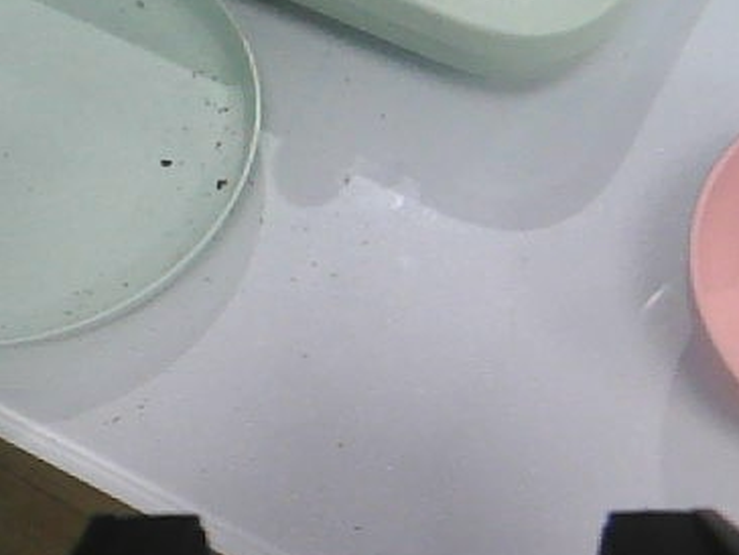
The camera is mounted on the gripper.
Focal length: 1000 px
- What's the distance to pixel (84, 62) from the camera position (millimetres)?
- ~415 mm.
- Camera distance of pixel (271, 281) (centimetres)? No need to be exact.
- ~37 cm.
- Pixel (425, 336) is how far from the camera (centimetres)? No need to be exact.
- ~36 cm.
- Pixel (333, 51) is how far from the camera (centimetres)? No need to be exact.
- ~42 cm.
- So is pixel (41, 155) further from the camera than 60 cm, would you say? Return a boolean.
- False
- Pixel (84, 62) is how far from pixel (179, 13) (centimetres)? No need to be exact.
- ~4 cm.
